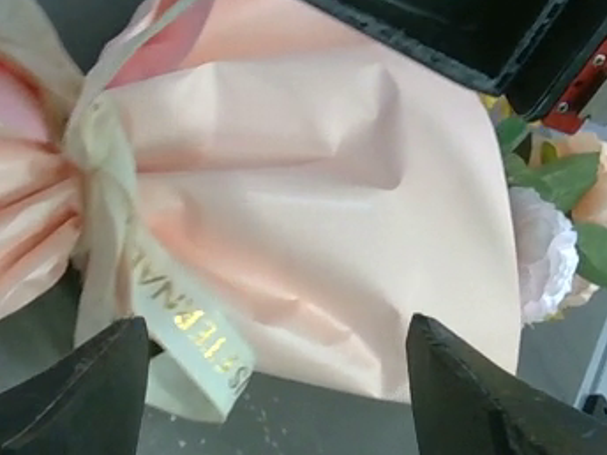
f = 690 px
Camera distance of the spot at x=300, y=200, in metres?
The spot at x=300, y=200 sits about 0.246 m away.
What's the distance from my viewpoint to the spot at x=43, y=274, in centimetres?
I'd estimate 22.0 cm.
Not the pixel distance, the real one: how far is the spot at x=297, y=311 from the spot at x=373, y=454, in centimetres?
I get 14.6 cm.
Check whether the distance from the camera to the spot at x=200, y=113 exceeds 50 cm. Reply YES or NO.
NO
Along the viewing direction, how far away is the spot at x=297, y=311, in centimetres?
26.6 cm or so.
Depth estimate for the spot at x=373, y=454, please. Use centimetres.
Roughly 37.2 cm.
